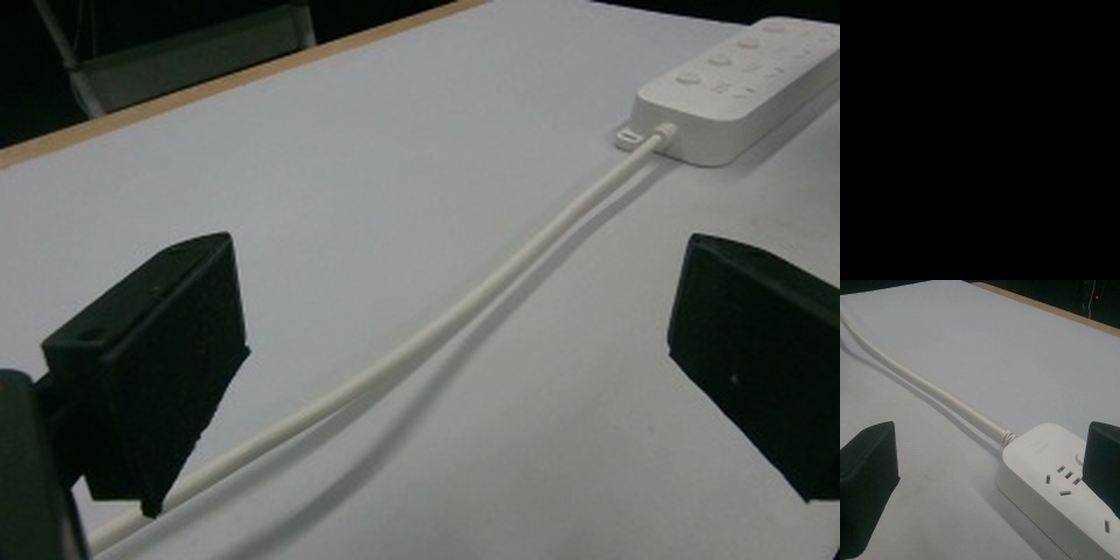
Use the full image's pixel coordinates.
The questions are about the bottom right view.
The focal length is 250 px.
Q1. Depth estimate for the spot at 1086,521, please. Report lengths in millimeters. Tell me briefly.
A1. The spot at 1086,521 is at a depth of 151 millimeters.

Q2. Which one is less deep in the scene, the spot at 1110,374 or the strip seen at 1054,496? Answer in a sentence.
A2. Of the strip seen at 1054,496 and the spot at 1110,374, the one nearer the lens is the strip seen at 1054,496.

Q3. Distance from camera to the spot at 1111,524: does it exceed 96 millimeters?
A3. Yes

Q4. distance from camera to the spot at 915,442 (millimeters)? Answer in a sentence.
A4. The camera sees the spot at 915,442 at a depth of 224 millimeters.

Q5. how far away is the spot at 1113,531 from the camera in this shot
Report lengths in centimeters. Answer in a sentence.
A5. Measured from the camera, the spot at 1113,531 is 14.8 centimeters away.

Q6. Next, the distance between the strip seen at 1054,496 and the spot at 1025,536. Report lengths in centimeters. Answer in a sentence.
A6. The direct distance between the strip seen at 1054,496 and the spot at 1025,536 works out to 3.6 centimeters.

